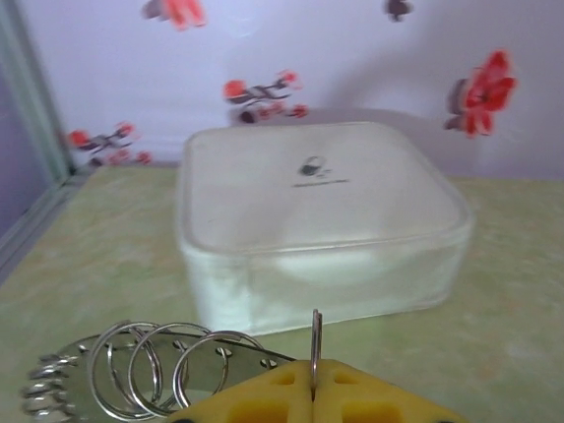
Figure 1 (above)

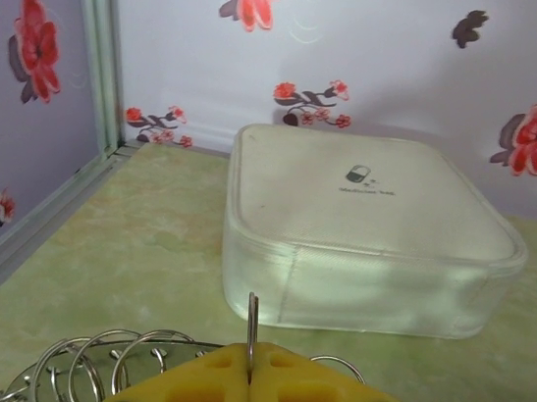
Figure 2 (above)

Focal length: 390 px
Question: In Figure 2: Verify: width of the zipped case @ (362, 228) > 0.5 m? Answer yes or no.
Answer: No

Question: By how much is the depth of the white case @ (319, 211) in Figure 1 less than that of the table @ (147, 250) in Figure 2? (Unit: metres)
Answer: 0.071

